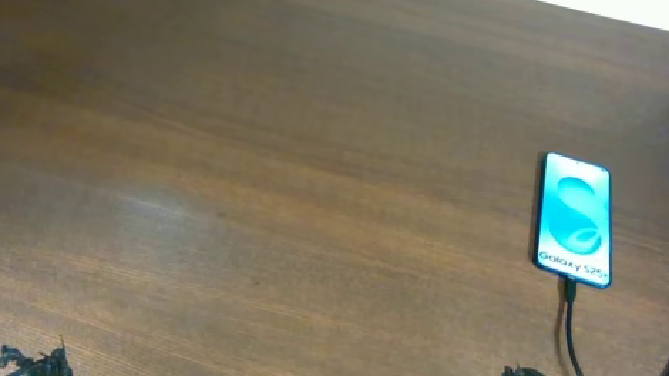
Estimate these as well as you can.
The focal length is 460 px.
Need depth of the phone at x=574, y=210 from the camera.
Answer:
0.502 m
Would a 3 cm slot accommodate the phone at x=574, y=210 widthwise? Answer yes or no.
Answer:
No
